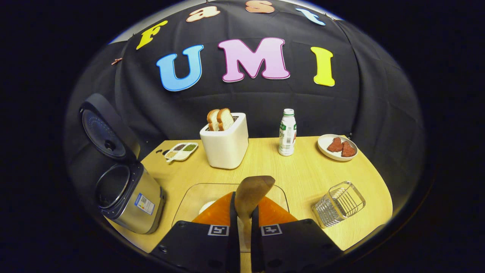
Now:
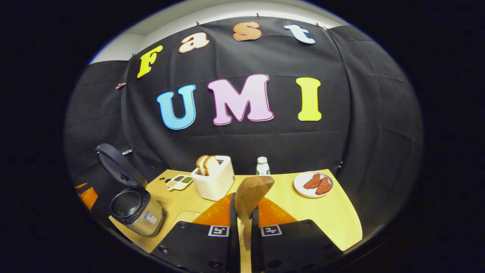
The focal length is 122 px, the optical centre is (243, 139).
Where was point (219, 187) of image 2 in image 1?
[235, 147]
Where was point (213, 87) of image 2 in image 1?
[224, 46]
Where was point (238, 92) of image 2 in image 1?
[253, 51]
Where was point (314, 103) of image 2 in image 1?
[328, 70]
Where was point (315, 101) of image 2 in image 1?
[329, 69]
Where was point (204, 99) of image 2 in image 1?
[213, 57]
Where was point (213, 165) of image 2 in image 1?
[228, 119]
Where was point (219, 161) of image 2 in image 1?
[234, 118]
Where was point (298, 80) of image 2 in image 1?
[312, 48]
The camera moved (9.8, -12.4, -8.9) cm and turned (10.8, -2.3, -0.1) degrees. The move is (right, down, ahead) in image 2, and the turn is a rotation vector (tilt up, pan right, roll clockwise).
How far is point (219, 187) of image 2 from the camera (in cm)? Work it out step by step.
Same point in image 1: (235, 147)
Lens distortion: too large to triangulate
Estimated depth ~ 48.4 cm
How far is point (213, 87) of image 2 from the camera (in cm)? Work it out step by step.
Same point in image 1: (224, 46)
Lens distortion: too large to triangulate
Estimated depth ~ 65.8 cm
